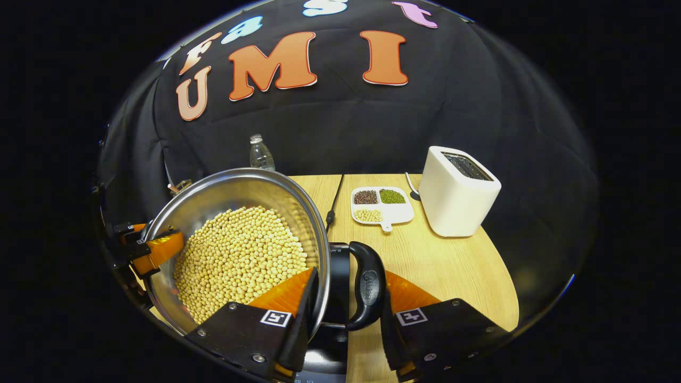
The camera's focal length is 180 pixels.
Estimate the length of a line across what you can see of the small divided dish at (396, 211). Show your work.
Actual span ≈ 15.5 cm
Edge pixels: (350, 209), (412, 209)
Span in pixels = 412 − 350 = 62 px
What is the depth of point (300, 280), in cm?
11.3
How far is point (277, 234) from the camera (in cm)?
20.3
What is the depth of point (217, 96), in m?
0.44
